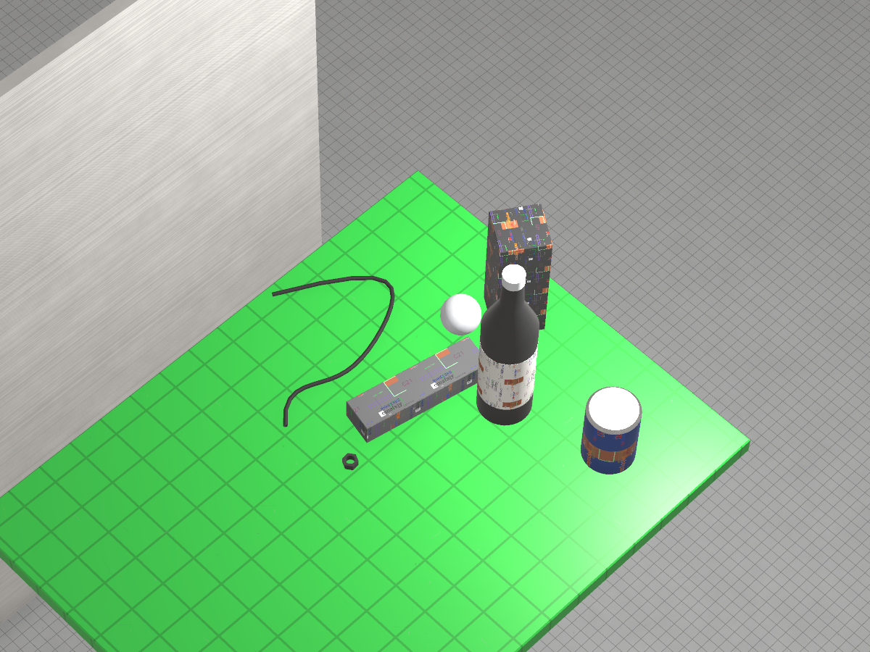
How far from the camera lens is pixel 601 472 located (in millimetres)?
3535

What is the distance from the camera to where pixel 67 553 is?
3459 mm

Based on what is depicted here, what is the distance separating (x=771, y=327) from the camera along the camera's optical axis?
4.592 meters

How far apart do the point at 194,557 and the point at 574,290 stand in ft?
4.409

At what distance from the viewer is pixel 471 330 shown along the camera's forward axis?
143.10 inches

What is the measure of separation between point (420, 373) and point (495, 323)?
204 millimetres

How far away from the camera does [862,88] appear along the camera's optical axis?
4891mm

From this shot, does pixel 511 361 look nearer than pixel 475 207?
Yes

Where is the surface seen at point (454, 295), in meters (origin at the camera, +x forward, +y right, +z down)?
(3.636, 0.027, -0.041)

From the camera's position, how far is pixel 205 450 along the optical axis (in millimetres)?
3549

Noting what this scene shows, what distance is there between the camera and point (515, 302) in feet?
11.084

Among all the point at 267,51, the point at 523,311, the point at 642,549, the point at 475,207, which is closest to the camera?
the point at 523,311

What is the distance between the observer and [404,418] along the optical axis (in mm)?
3569

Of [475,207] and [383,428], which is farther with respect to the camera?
[475,207]

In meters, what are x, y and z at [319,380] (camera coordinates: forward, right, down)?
(3.608, -0.157, 0.074)

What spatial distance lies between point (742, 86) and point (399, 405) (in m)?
1.568

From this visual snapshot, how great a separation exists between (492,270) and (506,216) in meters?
0.090
